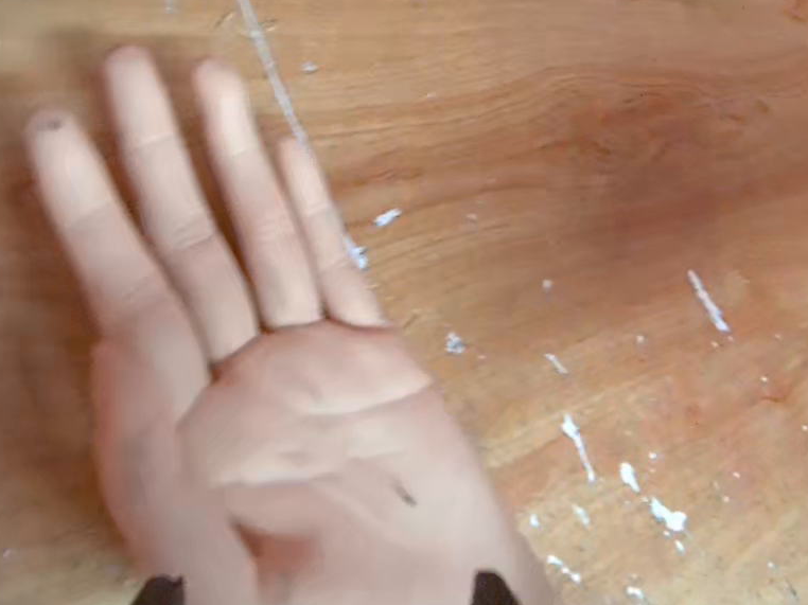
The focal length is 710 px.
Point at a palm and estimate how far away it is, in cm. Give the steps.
Position in the image: (291, 470)
Endpoints: (121, 532), (417, 364)
Apparent size = √((417 - 121)² + (532 - 364)²) = 340 px
Real size ≈ 7.9 cm
Depth = focal length · real size / apparent size = 710 · 7.9 / 340 = 16.5 cm
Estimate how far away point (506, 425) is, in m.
0.23
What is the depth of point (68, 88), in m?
0.19
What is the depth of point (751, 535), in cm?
26.4
